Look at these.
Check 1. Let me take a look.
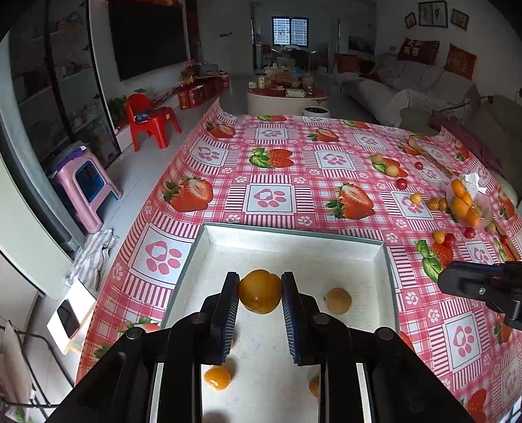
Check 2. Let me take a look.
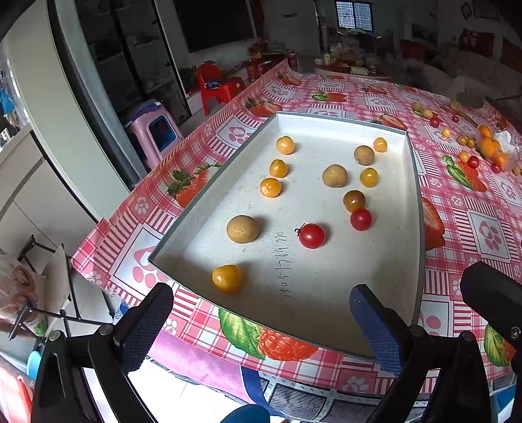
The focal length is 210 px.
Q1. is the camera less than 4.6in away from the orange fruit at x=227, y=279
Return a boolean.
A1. False

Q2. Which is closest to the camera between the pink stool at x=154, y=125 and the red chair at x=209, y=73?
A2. The pink stool.

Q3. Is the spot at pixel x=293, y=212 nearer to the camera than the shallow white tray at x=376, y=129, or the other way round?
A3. The spot at pixel x=293, y=212.

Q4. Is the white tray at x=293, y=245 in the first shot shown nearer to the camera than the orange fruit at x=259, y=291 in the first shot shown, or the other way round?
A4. The orange fruit.

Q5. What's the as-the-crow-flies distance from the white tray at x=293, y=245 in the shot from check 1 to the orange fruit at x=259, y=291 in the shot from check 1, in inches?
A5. 5.3in.

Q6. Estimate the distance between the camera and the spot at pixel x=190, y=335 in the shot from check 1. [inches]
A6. 2.6in.

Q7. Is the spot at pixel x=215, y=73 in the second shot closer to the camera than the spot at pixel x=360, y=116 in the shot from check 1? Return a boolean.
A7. True

